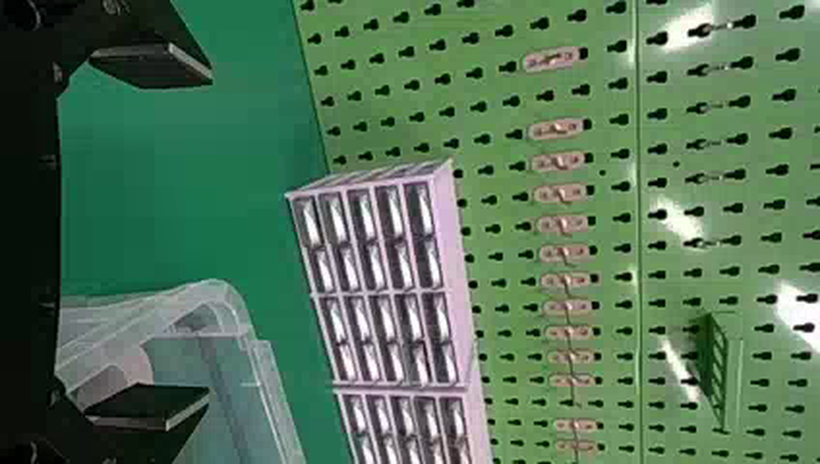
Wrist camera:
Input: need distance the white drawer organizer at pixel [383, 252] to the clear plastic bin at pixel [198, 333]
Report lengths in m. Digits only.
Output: 0.312
